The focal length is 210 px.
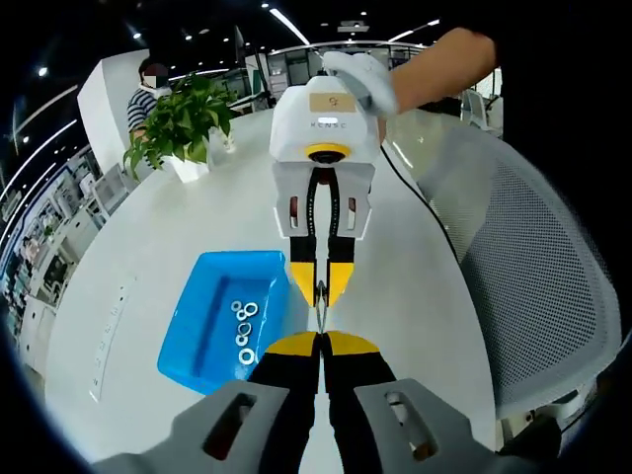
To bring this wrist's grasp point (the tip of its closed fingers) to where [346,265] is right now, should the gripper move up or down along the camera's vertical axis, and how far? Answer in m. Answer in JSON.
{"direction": "up", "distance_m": 0.035}

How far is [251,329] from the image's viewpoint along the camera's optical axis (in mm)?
215

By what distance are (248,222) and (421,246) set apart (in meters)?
0.293

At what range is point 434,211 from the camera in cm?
34.4

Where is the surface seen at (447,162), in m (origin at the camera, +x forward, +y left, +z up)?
(0.322, -0.242, 0.142)

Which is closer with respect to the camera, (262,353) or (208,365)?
(262,353)

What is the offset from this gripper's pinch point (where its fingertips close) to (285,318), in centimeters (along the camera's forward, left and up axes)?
(11.0, 4.3, -3.5)

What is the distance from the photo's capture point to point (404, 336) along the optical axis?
0.623 ft

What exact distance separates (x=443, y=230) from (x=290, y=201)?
0.248 meters

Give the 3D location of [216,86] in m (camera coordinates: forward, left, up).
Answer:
(0.435, 0.301, 0.442)

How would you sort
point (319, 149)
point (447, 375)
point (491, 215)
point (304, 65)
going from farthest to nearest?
point (304, 65) > point (491, 215) > point (447, 375) > point (319, 149)

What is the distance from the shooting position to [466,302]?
198mm

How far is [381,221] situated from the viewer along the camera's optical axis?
1.047ft

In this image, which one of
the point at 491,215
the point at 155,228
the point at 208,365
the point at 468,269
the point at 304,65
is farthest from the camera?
the point at 304,65

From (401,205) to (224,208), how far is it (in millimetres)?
356

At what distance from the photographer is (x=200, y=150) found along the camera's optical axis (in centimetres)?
47.6

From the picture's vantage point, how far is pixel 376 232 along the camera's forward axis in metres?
0.304

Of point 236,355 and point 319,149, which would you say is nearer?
point 319,149

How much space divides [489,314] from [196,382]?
34.8 cm

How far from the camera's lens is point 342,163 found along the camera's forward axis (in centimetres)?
16.3

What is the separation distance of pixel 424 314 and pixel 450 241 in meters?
0.132

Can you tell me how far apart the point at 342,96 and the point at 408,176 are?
36.3cm

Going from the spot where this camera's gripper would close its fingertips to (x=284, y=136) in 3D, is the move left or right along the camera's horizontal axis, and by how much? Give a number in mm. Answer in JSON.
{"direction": "left", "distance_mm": 23}

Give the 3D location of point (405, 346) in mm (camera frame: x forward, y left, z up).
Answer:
(182, -89, -113)

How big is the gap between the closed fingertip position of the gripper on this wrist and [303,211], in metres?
0.099

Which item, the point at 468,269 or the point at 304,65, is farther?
the point at 304,65

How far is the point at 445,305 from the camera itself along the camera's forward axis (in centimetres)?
20.3
